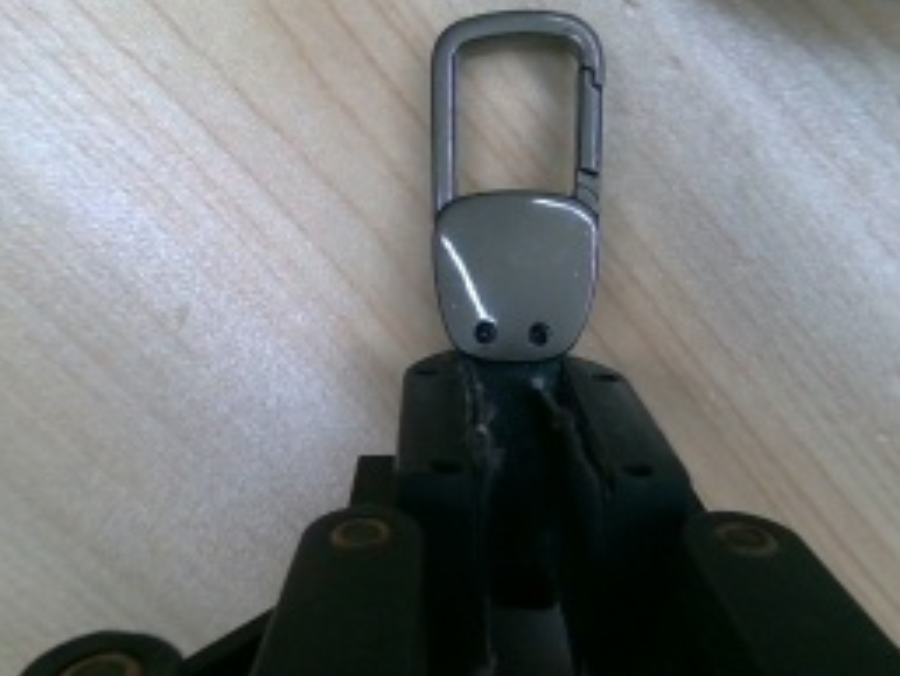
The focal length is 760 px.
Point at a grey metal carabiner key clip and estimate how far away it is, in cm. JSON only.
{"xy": [513, 236], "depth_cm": 8.1}
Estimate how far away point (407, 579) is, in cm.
6.6
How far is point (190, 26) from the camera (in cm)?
9.7
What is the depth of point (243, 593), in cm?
11.7
